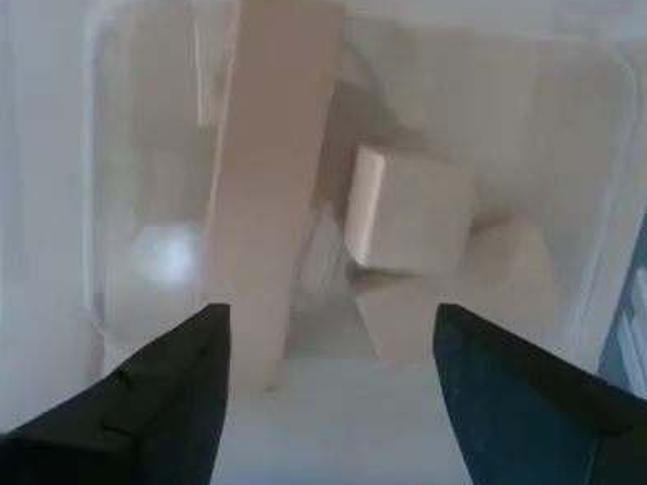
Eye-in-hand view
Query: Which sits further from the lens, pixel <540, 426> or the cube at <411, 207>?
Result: the cube at <411, 207>
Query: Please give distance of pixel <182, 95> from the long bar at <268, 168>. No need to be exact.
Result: 4 cm
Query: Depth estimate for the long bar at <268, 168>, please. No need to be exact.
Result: 15 cm
